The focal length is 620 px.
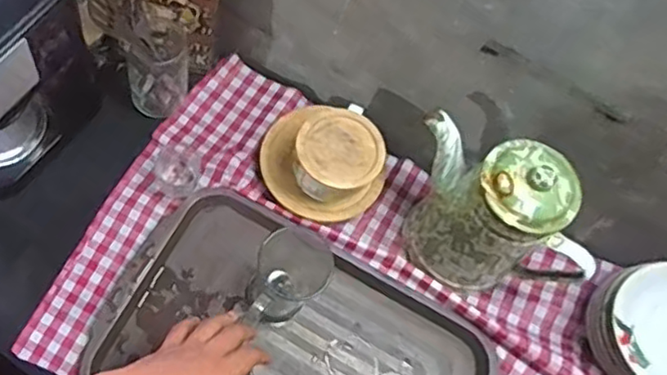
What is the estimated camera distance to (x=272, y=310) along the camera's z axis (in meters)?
0.733

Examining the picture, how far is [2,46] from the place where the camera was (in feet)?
1.742

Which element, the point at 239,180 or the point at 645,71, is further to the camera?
the point at 239,180

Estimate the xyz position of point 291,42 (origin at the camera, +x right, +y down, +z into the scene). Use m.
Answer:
(-0.060, -0.189, 0.816)

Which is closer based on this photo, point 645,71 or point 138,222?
point 645,71

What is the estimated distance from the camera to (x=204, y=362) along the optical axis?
516 millimetres

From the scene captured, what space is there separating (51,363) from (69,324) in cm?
4.8

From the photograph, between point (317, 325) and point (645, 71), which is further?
point (317, 325)

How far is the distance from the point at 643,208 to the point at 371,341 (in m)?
0.328

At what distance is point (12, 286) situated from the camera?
0.673 meters

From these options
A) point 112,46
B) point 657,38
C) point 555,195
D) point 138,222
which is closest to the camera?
point 657,38

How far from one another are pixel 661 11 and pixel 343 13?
30.4 cm

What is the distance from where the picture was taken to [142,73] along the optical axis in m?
0.792

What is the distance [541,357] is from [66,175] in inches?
23.44

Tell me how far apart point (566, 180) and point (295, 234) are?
0.272m

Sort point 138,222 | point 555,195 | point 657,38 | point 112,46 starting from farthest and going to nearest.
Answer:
point 112,46 → point 138,222 → point 555,195 → point 657,38

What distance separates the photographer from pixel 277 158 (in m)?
0.802

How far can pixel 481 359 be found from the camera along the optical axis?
774mm

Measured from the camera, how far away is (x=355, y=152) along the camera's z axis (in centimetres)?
72.9

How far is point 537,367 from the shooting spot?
0.765 metres

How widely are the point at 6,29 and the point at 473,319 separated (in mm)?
605

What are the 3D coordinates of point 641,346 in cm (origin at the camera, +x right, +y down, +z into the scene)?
(31.2, 16.8, 74.0)

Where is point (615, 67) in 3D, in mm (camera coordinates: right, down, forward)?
(241, -108, 621)
